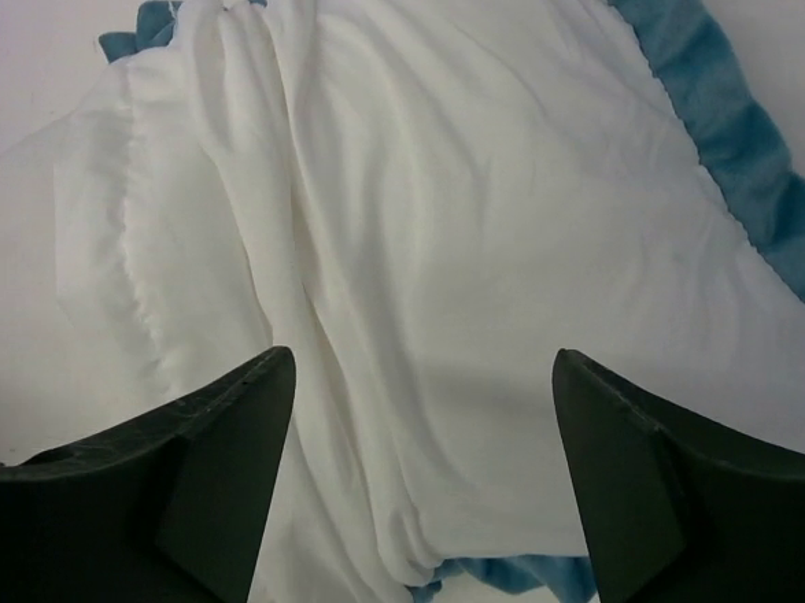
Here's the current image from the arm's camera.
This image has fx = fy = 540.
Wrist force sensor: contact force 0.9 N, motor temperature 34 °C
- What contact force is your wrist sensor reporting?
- My wrist sensor is reporting a contact force of 0.9 N.
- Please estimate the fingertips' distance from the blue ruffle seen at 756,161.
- The blue ruffle seen at 756,161 sits 19.3 centimetres from the gripper's fingertips.
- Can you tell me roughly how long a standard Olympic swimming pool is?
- A standard Olympic swimming pool is 50 metres long.
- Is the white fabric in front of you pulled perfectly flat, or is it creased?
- Creased, with long folds
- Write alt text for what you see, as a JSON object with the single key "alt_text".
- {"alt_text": "White cloth with blue ruffled trim lying in loose folds on a pale surface, with two black gripper fingers in the lower corners."}
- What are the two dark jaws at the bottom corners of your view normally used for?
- They are used for gripping and holding objects.
